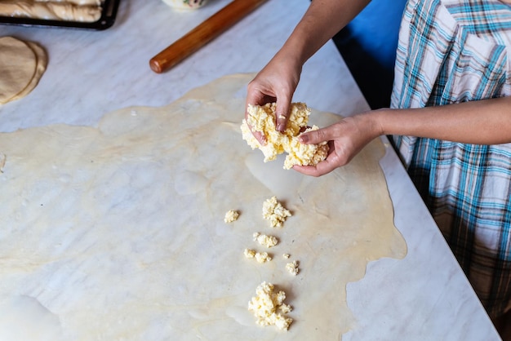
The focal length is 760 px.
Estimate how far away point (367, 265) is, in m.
1.157
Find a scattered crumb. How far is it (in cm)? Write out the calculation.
Position in the image: (270, 307)
Edges: (257, 286), (286, 329)
Apparent size = √((286 − 257)² + (329 − 286)²) = 52 px
Physical size ≈ 7.5 cm
Distance from the camera = focal length × physical size / apparent size = 760 × 7.5 / 52 = 109.6 cm
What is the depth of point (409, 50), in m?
1.261
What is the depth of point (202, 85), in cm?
137.4
